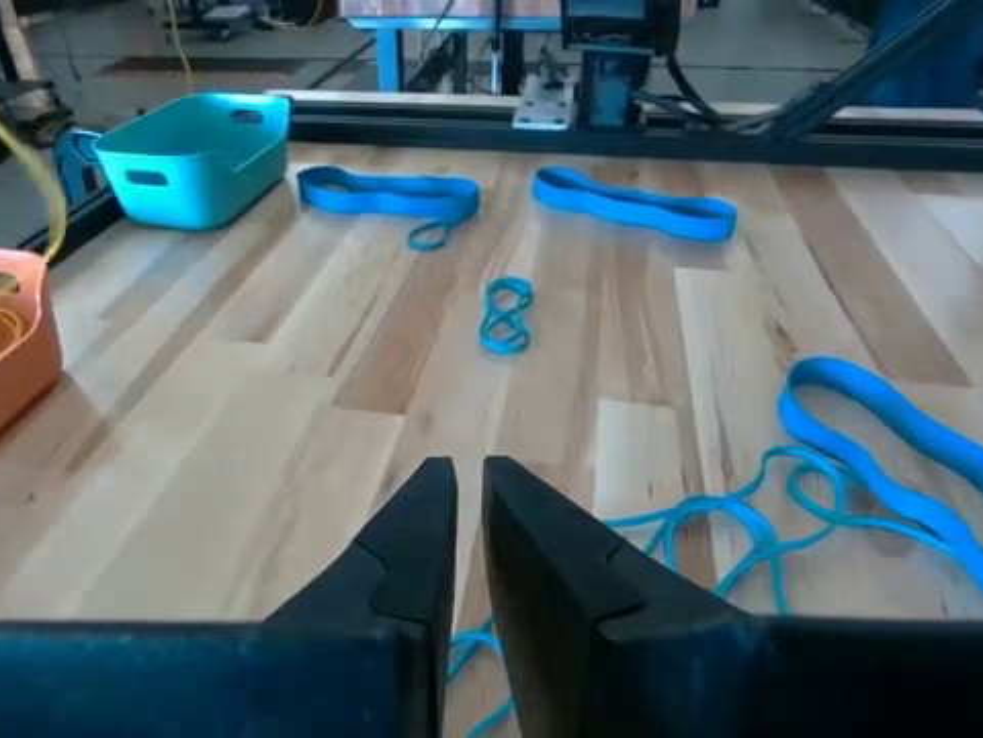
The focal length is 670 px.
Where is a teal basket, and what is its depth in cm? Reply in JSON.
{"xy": [193, 160], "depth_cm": 44.7}
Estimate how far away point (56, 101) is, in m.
3.732
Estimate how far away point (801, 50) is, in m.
3.813
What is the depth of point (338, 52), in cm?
447.7
